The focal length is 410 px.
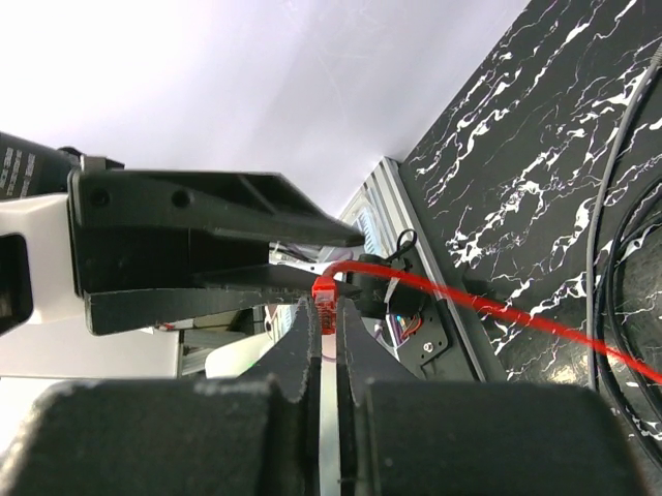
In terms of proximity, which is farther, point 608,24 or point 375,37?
point 375,37

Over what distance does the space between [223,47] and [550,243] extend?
0.528 m

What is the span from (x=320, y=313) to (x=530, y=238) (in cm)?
44.5

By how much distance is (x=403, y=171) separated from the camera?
75.4cm

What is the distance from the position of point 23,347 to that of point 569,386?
235.6 cm

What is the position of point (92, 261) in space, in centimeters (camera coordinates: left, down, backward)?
(11.3, 0.4, -18.7)

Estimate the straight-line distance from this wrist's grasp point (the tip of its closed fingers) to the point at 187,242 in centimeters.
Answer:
9.9

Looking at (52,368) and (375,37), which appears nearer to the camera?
(375,37)

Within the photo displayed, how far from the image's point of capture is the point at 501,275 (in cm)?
52.1

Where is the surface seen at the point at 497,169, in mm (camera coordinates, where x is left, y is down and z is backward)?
(-225, -115, -561)

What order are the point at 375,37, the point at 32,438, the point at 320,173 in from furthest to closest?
1. the point at 320,173
2. the point at 375,37
3. the point at 32,438

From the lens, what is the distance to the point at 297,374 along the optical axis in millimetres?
79

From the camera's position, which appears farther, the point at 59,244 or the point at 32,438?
the point at 59,244

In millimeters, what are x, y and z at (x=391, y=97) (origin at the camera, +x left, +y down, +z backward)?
(-100, -273, -712)

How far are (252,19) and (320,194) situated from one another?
0.372 m

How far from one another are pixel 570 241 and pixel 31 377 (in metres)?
2.200

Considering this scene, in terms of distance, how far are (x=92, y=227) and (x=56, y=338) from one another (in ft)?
7.200

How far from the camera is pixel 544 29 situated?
53.6 centimetres

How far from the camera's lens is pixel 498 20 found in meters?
0.599

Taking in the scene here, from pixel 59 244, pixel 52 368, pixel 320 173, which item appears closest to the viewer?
pixel 59 244

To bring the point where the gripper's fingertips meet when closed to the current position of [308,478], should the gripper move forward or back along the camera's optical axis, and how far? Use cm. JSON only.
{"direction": "back", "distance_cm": 8.3}

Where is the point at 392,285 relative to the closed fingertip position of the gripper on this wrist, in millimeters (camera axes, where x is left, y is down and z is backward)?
(-85, 29, -437)

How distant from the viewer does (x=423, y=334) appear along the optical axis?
1.989 feet

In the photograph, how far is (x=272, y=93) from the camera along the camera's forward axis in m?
0.672

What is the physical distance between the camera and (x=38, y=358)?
185.7cm

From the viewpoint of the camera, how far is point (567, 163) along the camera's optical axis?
0.472 metres

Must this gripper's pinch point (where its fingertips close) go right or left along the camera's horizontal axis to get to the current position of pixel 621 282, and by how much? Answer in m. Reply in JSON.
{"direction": "right", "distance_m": 0.285}
